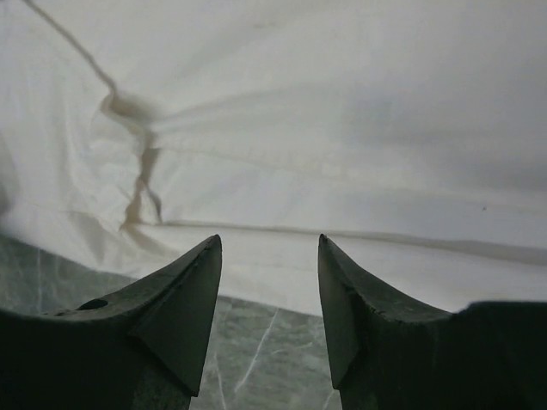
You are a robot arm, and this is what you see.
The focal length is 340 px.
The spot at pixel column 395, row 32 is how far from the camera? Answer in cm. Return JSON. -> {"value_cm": 19.5}
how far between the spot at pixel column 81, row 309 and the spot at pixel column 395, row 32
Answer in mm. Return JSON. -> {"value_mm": 207}
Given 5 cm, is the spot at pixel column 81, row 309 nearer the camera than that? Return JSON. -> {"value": false}
